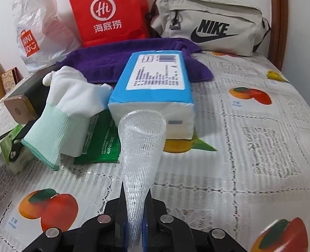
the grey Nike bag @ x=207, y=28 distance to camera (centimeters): 39.6
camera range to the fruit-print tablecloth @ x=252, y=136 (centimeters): 19.1
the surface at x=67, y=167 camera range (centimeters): 17.4
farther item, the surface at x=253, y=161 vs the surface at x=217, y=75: surface at x=217, y=75
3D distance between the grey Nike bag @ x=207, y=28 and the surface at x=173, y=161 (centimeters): 41.1
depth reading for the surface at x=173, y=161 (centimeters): 17.2
